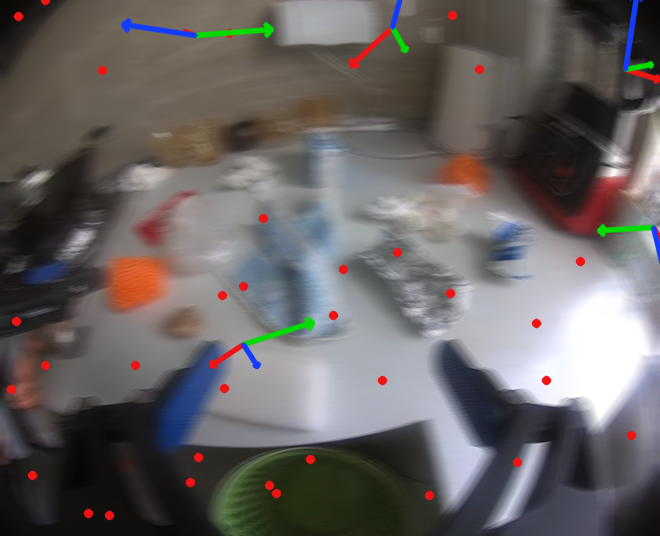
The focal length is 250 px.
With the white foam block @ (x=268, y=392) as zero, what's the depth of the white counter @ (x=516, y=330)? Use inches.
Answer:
1.6
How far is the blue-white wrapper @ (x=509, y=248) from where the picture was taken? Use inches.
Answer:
9.2
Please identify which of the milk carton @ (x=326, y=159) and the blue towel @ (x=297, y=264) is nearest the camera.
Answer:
blue towel
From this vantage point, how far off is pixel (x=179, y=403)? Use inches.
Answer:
2.6
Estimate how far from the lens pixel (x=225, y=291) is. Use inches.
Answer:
9.9
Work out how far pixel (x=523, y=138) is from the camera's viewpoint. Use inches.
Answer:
14.7
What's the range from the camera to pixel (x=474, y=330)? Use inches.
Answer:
8.3
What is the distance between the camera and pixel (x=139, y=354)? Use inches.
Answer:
7.8
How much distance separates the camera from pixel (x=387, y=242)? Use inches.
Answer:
10.7
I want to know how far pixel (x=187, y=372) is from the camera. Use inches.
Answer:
3.1
